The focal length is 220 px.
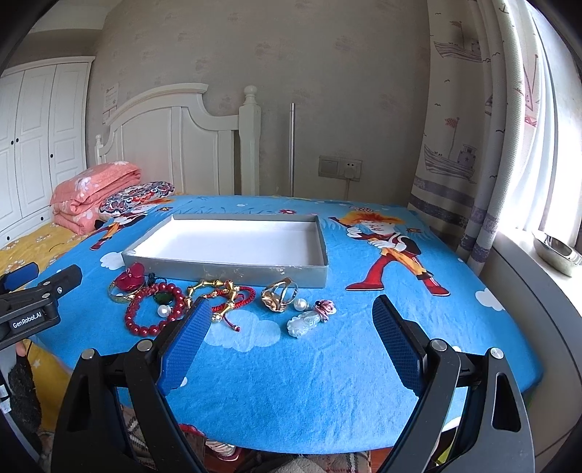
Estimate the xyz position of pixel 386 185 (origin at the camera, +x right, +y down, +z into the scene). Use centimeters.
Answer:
(38.9, -23.0, 85.2)

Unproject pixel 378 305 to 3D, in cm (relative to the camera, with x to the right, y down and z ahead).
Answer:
(4.3, 3.2, 10.3)

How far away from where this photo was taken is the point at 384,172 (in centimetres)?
83.6

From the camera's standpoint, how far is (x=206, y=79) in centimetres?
86.5

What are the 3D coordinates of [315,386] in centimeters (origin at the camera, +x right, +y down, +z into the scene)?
(1.8, 11.7, 15.3)

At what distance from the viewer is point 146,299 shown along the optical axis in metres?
0.232

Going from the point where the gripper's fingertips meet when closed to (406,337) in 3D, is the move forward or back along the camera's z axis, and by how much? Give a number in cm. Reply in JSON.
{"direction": "back", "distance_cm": 5.7}

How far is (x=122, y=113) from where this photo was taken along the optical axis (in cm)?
101.1

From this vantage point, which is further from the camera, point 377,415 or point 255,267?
point 255,267

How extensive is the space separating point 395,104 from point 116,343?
3.404 feet

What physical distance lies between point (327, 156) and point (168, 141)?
853 mm

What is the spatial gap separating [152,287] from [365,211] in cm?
50.6

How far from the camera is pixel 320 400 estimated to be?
141 millimetres

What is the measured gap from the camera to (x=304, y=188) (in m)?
0.963

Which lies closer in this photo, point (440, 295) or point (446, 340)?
point (446, 340)

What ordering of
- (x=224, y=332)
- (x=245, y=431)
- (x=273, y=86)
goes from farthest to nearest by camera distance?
1. (x=273, y=86)
2. (x=224, y=332)
3. (x=245, y=431)

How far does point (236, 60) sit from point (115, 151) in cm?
112.5

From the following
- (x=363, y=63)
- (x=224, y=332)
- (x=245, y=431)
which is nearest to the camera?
(x=245, y=431)

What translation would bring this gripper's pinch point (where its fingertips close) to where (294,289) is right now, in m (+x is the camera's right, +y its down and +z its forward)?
(0.001, 0.021, 0.134)

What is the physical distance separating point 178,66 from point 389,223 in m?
1.344

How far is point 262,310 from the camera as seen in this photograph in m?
0.235

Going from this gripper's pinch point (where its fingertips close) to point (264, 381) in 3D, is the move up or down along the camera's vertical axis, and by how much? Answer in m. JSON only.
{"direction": "down", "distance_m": 0.078}

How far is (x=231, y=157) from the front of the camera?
948 mm

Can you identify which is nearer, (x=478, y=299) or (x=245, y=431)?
(x=245, y=431)

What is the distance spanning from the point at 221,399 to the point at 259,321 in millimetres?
95

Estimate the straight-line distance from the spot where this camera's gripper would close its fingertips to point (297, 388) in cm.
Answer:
8.4

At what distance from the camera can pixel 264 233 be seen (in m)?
0.401
